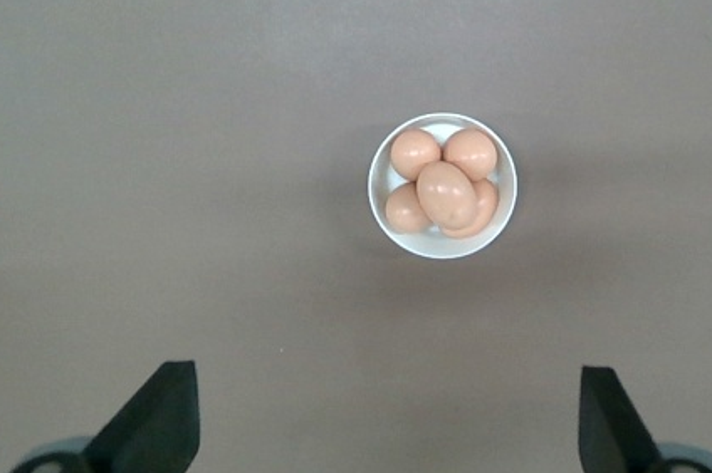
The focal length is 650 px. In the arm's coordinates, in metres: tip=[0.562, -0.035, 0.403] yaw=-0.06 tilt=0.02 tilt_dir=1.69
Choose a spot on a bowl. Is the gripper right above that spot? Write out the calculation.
Bowl: pixel (430, 242)
Where the gripper would land: (421, 178)
Offset right in the image ≈ 0.006 m
Offset up in the image ≈ -0.058 m
Image right, in the arm's axes = (cos(yaw), sin(yaw)) = (cos(-0.06), sin(-0.06)) = (0.998, -0.060)
Image up, in the arm's axes = (-sin(yaw), cos(yaw)) = (0.060, 0.998)
Move = offset right · image right + offset up · image up = 0.006 · (0.998, -0.060) + (-0.058) · (0.060, 0.998) = (0.003, -0.058) m
Target = tip + move = (0.562, -0.035) + (0.003, -0.058) = (0.565, -0.093) m
Distance to move = √(0.003² + (-0.058)²) = 0.058 m
Lined up (within 0.02 m)? 0.058 ≥ 0.02, so no
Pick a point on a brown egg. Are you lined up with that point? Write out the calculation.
Brown egg: pixel (445, 192)
Where the gripper would land: (421, 178)
Offset right in the image ≈ 0.019 m
Offset up in the image ≈ -0.010 m
Image right, in the arm's axes = (cos(yaw), sin(yaw)) = (cos(-0.06), sin(-0.06)) = (0.998, -0.060)
Image up, in the arm's axes = (-sin(yaw), cos(yaw)) = (0.060, 0.998)
Move = offset right · image right + offset up · image up = 0.019 · (0.998, -0.060) + (-0.010) · (0.060, 0.998) = (0.018, -0.011) m
Target = tip + move = (0.562, -0.035) + (0.018, -0.011) = (0.580, -0.046) m
Distance to move = √(0.018² + (-0.011)²) = 0.021 m
Lined up (within 0.02 m)? 0.021 ≥ 0.02, so no
